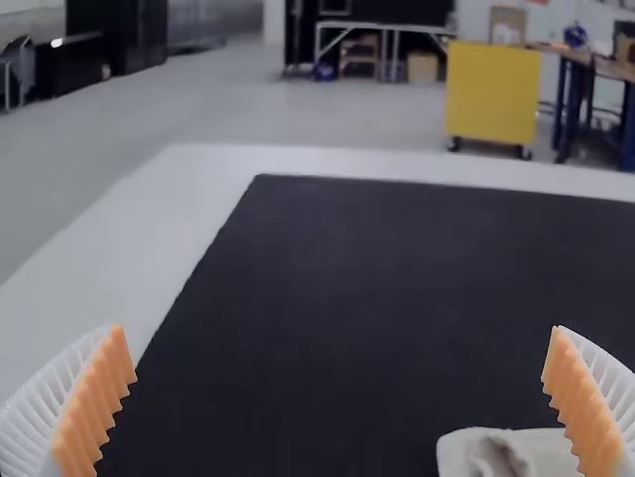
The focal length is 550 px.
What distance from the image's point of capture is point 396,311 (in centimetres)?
52.8

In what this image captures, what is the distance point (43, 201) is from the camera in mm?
2776

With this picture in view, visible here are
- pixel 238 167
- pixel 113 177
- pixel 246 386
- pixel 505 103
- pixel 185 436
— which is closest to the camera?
pixel 185 436

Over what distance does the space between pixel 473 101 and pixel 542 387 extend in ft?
11.259

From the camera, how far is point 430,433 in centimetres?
37.6

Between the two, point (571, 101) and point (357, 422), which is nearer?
point (357, 422)

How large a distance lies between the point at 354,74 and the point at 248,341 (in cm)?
622.7

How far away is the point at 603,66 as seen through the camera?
296.7 centimetres

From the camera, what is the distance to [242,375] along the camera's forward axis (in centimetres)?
43.0

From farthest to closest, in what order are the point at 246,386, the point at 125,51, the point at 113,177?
the point at 125,51
the point at 113,177
the point at 246,386

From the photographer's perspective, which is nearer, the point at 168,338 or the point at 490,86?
the point at 168,338

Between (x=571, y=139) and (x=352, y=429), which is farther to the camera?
(x=571, y=139)

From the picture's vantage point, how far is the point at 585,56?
11.147 ft

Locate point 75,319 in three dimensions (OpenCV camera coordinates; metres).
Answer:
(-0.266, 0.071, 0.484)

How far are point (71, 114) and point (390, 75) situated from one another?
11.908 feet

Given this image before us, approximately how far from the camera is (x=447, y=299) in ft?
1.809

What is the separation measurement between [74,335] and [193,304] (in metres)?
0.130

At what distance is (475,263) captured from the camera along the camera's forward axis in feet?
2.056

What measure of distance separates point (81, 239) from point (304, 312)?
34.2 cm

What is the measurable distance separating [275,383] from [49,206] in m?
2.824

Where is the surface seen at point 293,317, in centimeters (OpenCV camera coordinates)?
(-4.6, 6.5, 51.2)

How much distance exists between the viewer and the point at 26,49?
15.244ft

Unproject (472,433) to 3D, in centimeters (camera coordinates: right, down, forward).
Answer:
(9.5, 13.5, 36.9)
